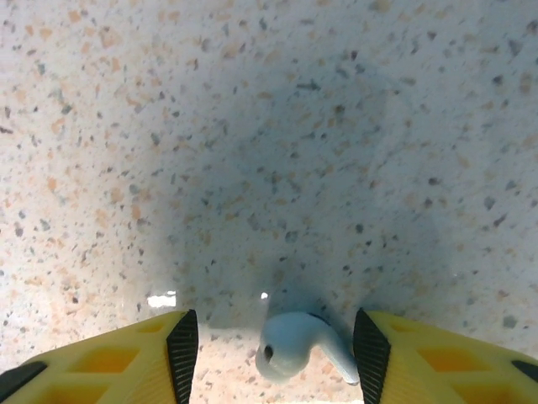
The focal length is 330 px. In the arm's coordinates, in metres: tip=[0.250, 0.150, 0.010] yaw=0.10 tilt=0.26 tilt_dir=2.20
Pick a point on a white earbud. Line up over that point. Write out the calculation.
White earbud: pixel (290, 334)
Spot straight below the gripper: (275, 327)
Offset right in the image ≈ 0.004 m
Offset up in the image ≈ 0.003 m
Image right, in the arm's axes = (cos(yaw), sin(yaw)) = (cos(0.10), sin(0.10)) = (0.995, 0.100)
Image up, in the arm's axes = (-sin(yaw), cos(yaw)) = (-0.100, 0.995)
Move = offset right * image right + offset up * image up = 0.004 * (0.995, 0.100) + 0.003 * (-0.100, 0.995) = (0.004, 0.003) m
Goal = tip + move = (0.250, 0.150) + (0.004, 0.003) = (0.254, 0.153) m
Length of the move = sqrt(0.004^2 + 0.003^2) = 0.005 m
Lined up to begin with (within 0.02 m)? 0.005 < 0.02, so yes
